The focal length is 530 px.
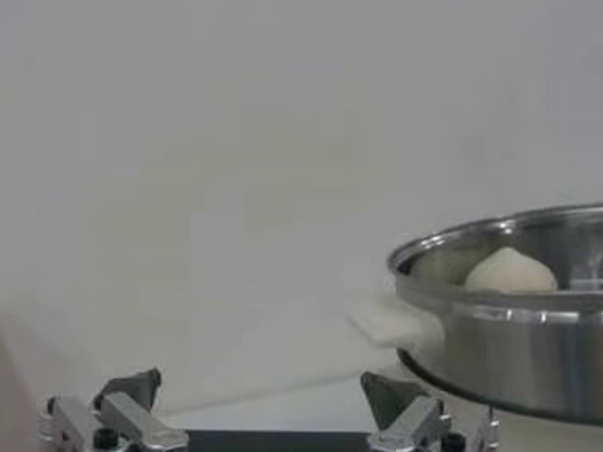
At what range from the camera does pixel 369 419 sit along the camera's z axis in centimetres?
62.3

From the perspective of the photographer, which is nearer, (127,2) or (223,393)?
(127,2)

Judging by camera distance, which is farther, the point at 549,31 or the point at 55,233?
the point at 549,31

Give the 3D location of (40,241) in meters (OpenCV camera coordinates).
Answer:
(-0.352, 0.020, 0.678)

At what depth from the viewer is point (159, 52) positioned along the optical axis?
0.68m

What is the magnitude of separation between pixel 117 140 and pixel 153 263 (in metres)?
0.17

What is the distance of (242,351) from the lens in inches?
28.51

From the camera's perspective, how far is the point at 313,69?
2.302 ft

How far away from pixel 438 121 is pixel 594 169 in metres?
0.23

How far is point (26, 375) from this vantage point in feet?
2.27

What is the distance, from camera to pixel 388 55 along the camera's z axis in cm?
71.2

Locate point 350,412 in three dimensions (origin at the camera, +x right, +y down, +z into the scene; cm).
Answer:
(5.9, 22.9, 64.5)

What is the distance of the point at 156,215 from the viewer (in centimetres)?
69.4

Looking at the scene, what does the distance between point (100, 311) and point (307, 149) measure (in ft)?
1.17

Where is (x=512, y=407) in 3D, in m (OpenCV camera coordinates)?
(0.121, 0.105, 0.313)

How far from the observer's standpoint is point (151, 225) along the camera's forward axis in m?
0.69

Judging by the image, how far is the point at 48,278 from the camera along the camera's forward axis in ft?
2.24

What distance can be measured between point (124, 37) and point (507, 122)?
516 mm

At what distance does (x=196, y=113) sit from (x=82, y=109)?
149 mm

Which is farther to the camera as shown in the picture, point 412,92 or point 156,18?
point 412,92

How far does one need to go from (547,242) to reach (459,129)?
0.26 meters
